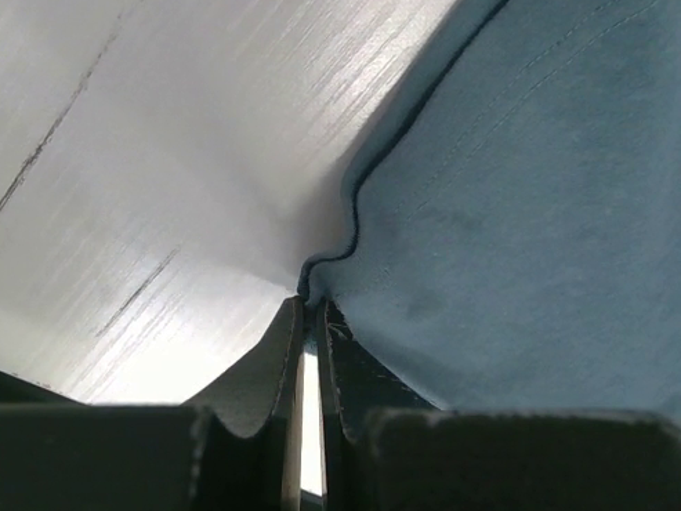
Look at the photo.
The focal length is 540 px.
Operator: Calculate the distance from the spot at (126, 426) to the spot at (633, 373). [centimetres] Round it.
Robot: 21 cm
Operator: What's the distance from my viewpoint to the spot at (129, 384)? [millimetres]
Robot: 164 mm
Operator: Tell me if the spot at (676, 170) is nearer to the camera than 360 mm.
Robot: yes
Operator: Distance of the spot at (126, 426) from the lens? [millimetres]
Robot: 32 mm
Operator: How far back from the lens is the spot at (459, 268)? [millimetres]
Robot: 158 mm
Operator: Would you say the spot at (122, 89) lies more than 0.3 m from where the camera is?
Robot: no
